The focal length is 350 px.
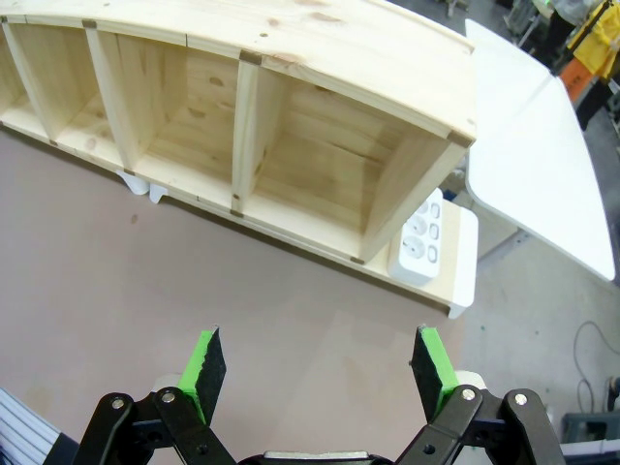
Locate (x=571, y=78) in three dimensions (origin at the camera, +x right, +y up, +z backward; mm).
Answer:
(2556, 1587, -2484)

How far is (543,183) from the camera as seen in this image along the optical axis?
2.793ft

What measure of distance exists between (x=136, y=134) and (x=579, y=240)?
3.568 feet

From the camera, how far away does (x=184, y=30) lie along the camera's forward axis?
0.852 ft

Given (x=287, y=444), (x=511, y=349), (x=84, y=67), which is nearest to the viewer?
(x=287, y=444)

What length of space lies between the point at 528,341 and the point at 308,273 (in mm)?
1685

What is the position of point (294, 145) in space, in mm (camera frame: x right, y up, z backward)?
(-25, 157, -567)

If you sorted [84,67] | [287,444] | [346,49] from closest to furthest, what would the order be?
[346,49] → [287,444] → [84,67]

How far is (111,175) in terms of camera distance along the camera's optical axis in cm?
55.0

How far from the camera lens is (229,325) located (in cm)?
48.9

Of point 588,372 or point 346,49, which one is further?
point 588,372

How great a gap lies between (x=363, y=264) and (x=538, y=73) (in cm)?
149.2

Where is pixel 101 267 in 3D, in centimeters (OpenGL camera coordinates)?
(-32.5, -4.2, -47.9)

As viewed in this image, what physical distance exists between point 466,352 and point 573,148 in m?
1.036

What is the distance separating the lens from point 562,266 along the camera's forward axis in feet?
6.336

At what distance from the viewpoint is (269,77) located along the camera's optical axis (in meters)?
0.328

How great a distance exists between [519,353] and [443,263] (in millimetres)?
1465

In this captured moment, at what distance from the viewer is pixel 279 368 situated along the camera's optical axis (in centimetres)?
47.7

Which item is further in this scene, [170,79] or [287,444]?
[170,79]

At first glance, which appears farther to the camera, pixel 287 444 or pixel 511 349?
pixel 511 349

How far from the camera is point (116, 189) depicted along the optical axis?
541mm

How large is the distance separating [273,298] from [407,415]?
0.902 ft

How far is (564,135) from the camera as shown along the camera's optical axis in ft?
3.426
